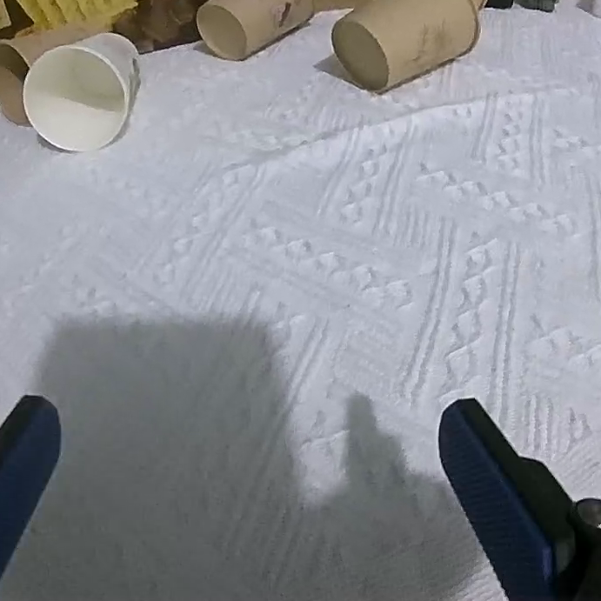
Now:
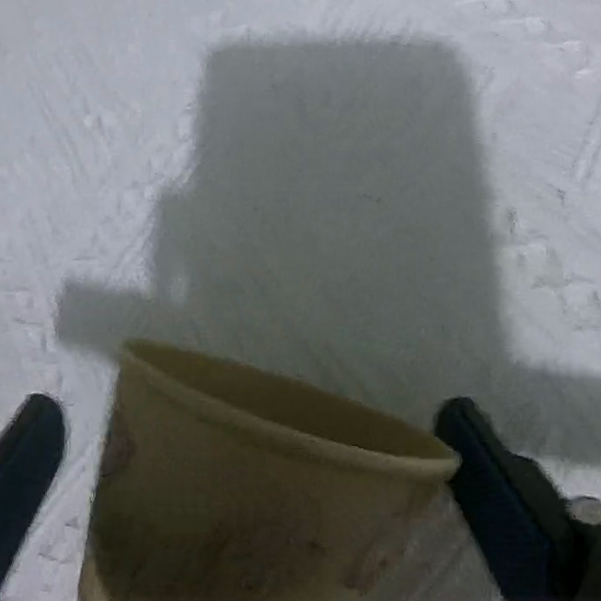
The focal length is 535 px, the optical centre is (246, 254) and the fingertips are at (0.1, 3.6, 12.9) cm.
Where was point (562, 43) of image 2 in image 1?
[151, 200]
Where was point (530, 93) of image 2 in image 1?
[122, 229]
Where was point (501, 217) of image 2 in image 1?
[86, 293]
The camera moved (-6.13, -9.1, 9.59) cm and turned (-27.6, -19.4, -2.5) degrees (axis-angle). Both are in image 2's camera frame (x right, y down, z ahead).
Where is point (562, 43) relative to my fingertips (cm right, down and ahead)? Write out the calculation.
Match in image 1: (151, 200)
Lens distortion: too large to triangulate
Depth by eye ~ 14.6 cm
Right of the camera ~ 10.6 cm
Down from the camera ~ -7.1 cm
From the fingertips = (right, down, depth) - fingertips = (10.6, -7.1, 14.6) - (0.1, 3.6, 12.9) = (10.5, -10.7, 1.7) cm
Between the fingers? no
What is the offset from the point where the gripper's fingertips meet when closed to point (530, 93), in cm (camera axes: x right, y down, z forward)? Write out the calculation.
Match in image 1: (122, 229)
Lens distortion: too large to triangulate
Depth by eye ~ 14.6 cm
Right of the camera ~ 9.0 cm
Down from the camera ~ -5.1 cm
From the fingertips = (right, down, depth) - fingertips = (9.0, -5.1, 14.6) - (0.1, 3.6, 12.9) = (8.9, -8.7, 1.7) cm
Between the fingers? no
